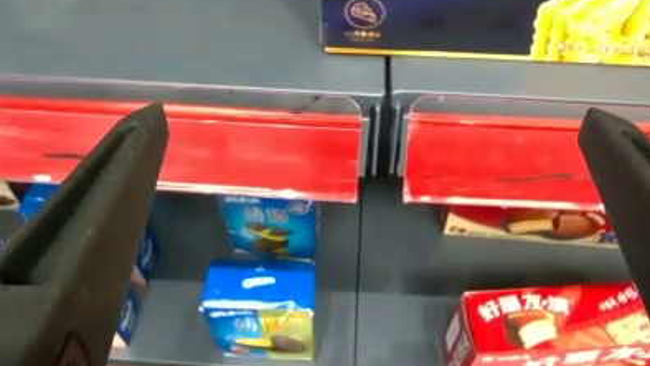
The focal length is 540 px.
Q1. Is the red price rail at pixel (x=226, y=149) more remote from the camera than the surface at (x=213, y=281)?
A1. No.

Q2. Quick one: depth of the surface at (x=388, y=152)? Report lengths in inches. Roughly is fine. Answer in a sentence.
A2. The surface at (x=388, y=152) sits 9 in from the camera.

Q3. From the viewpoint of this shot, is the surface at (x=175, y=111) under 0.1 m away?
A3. No.

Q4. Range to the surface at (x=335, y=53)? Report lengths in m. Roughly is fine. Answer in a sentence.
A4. The depth of the surface at (x=335, y=53) is 0.24 m.

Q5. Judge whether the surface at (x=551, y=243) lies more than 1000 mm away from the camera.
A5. No.

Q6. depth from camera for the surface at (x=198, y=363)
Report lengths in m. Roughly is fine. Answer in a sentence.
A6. Measured from the camera, the surface at (x=198, y=363) is 0.59 m away.

